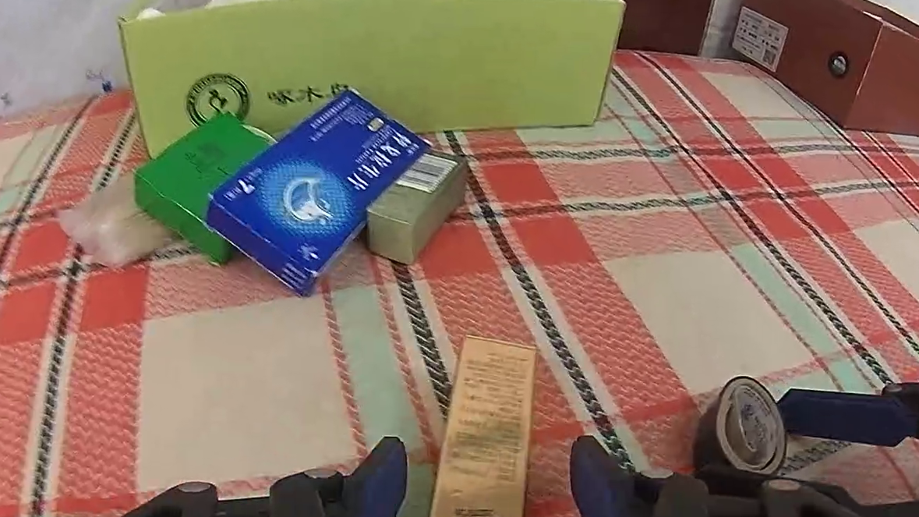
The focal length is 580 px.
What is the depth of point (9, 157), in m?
0.277
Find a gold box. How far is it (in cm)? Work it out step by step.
Position in the image: (486, 467)
Opposite edges: (437, 469), (527, 484)
Size in pixels = √((527 − 437)² + (484 − 469)²) = 91 px
True size ≈ 2.4 cm
Distance = focal length × true size ÷ size in pixels = 580 × 2.4 ÷ 91 = 15.3 cm
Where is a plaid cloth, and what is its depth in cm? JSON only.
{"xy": [692, 264], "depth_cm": 27.6}
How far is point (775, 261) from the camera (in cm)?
29.0
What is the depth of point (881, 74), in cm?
40.3
